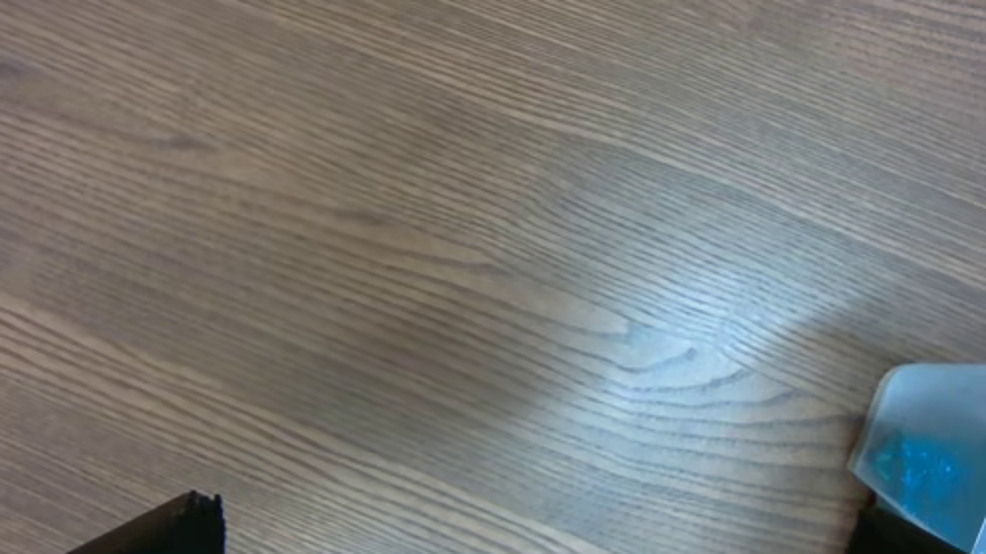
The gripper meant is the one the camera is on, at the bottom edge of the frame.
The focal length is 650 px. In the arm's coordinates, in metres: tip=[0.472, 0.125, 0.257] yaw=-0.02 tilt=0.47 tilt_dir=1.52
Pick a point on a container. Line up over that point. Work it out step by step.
Container: at (969, 421)
Spot straight below the gripper: (521, 372)
Offset right in the image ≈ 0.198 m
Offset up in the image ≈ -0.013 m
Image right, in the arm's axes = (cos(yaw), sin(yaw)) = (cos(-0.02), sin(-0.02)) = (1.000, -0.020)
Image up, in the arm's axes = (-sin(yaw), cos(yaw)) = (0.020, 1.000)
Move = offset right · image right + offset up · image up = 0.198 · (1.000, -0.020) + (-0.013) · (0.020, 1.000) = (0.198, -0.017) m
Target = tip + move = (0.472, 0.125) + (0.198, -0.017) = (0.670, 0.108) m
Distance to move = √(0.198² + (-0.017)²) = 0.199 m
Lined up already (within 0.02 m)? 0.199 ≥ 0.02, so no
